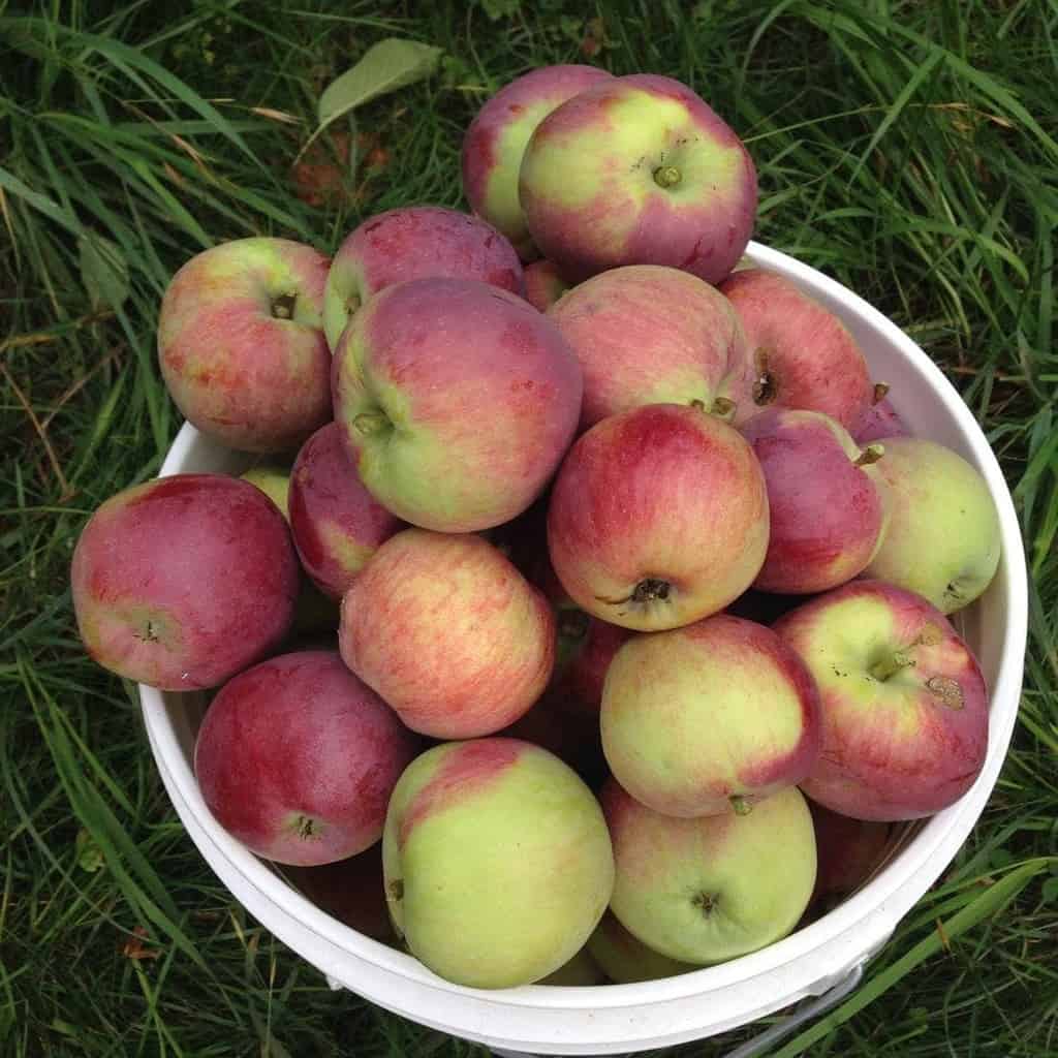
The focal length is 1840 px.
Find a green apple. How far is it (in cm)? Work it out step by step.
Pixel: (494, 863)
Endpoints: (475, 740), (516, 983)
Span in the image = √((516 - 475)² + (983 - 740)²) = 246 px
Actual span ≈ 7.3 cm
Distance = focal length · actual span / span in the image = 1840 · 7.3 / 246 = 54.6 cm
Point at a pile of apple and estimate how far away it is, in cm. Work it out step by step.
Pixel: (555, 562)
Endpoints: (275, 238), (828, 905)
Span in the image = √((828 - 275)² + (905 - 238)²) = 866 px
Actual span ≈ 27.2 cm
Distance = focal length · actual span / span in the image = 1840 · 27.2 / 866 = 57.8 cm
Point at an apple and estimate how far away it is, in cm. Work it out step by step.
Pixel: (455, 402)
Endpoints: (400, 283), (510, 519)
Span in the image = √((510 - 400)² + (519 - 283)²) = 260 px
Actual span ≈ 7.7 cm
Distance = focal length · actual span / span in the image = 1840 · 7.7 / 260 = 54.5 cm
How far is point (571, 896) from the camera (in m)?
0.54
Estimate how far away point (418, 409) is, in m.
0.54
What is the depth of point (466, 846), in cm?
53.8
